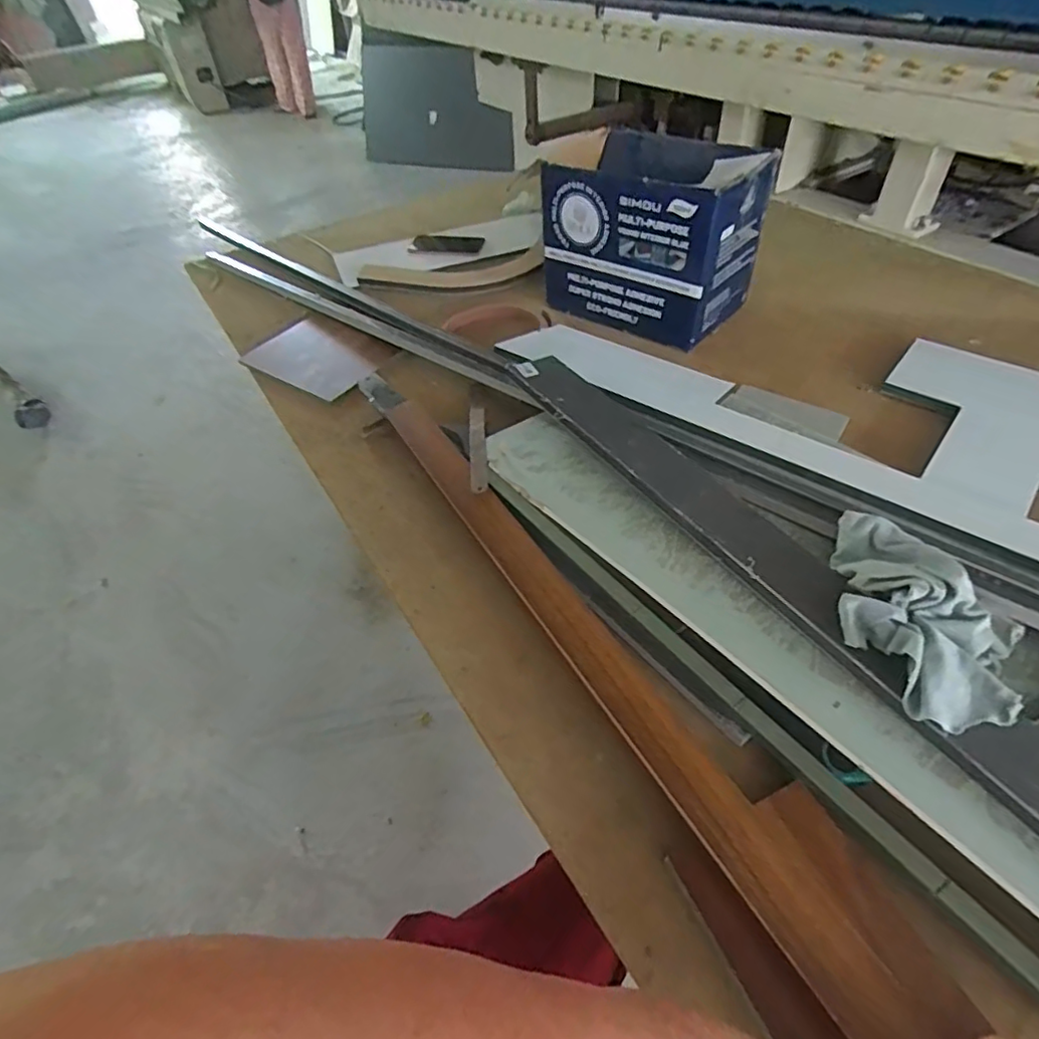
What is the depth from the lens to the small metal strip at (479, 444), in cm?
75.7
